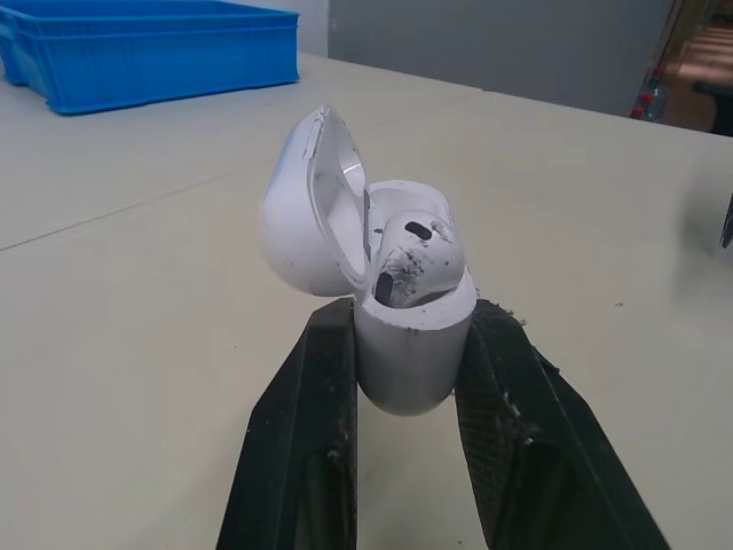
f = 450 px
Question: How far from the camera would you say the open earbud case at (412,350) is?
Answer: The open earbud case at (412,350) sits about 7.1 centimeters away.

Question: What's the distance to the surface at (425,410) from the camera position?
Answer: 8.2 centimeters from the camera.

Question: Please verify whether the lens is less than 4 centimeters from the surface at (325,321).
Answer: no

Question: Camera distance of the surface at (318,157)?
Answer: Looks like 7.4 centimeters.

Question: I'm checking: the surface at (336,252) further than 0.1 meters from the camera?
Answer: no

